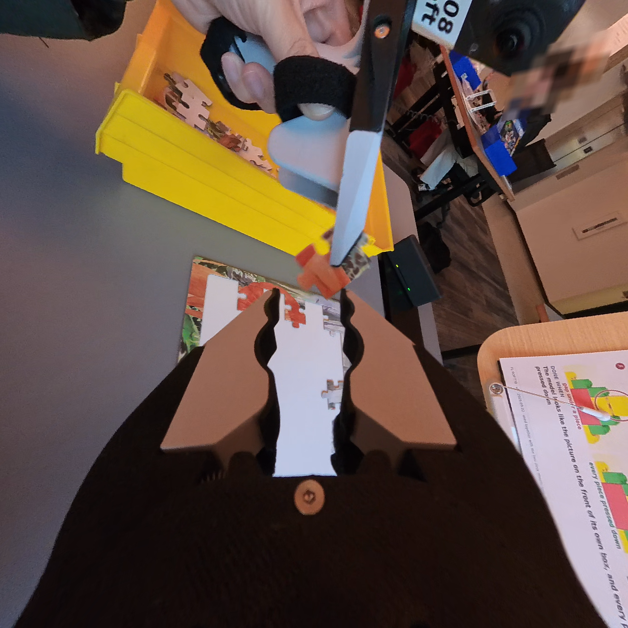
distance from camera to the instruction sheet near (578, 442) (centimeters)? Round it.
Approx. 27 cm.
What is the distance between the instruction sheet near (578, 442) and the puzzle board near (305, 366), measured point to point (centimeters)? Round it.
Approx. 29 cm.
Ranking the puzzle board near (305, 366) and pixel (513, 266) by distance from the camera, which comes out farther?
Pixel (513, 266).
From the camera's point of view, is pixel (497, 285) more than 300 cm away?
Yep.
